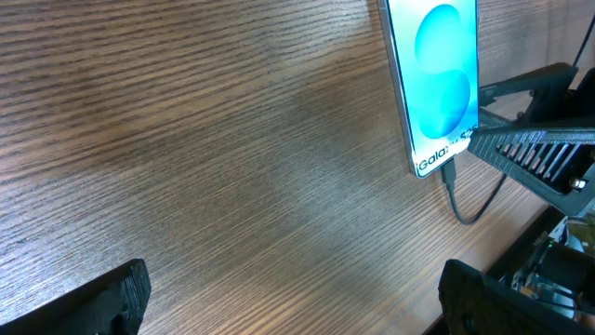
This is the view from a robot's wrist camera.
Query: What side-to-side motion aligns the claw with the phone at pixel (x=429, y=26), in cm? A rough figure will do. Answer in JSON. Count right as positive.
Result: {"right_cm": 8}
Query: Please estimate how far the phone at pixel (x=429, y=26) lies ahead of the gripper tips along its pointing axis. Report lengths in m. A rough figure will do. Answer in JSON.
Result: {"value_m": 0.13}
